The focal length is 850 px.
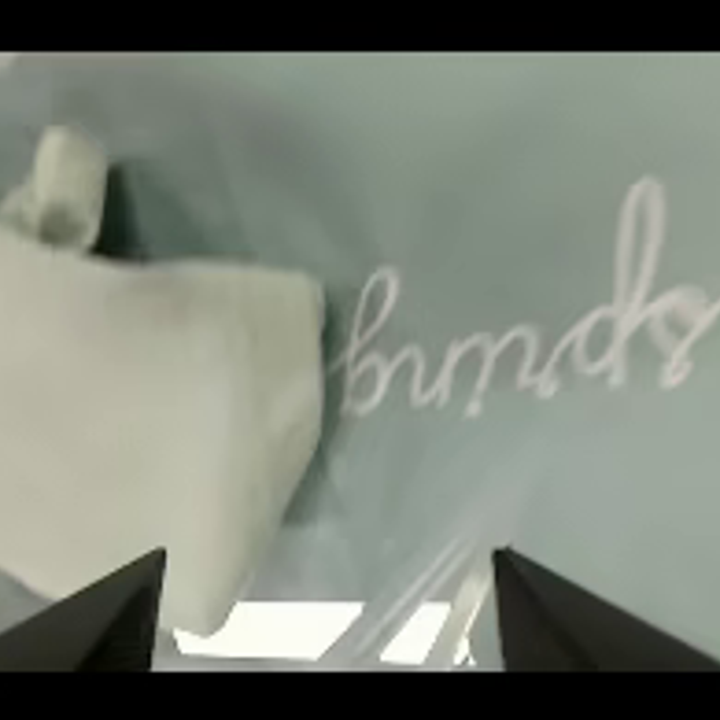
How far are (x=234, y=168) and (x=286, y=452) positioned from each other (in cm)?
7.7

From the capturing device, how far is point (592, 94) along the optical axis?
0.17m

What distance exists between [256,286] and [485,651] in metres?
0.12

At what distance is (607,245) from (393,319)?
0.185 ft

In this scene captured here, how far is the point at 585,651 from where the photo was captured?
0.14 meters

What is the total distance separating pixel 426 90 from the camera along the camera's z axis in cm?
19.2

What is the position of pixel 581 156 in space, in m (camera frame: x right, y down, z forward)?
(0.045, -0.042, 0.179)

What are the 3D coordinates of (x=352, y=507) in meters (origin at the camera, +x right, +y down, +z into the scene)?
(-0.002, 0.042, 0.238)

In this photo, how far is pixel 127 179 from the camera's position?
245 mm

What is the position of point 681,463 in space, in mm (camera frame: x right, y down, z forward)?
(71, 23, 189)

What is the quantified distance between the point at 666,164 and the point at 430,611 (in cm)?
13.5

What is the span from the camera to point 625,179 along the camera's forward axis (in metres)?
0.18

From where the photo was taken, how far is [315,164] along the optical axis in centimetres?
21.2

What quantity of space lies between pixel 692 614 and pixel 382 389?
0.303 ft

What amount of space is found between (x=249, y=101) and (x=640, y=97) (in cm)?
9.5

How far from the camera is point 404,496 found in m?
0.23

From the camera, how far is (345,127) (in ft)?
0.67

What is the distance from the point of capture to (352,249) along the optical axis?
214 millimetres
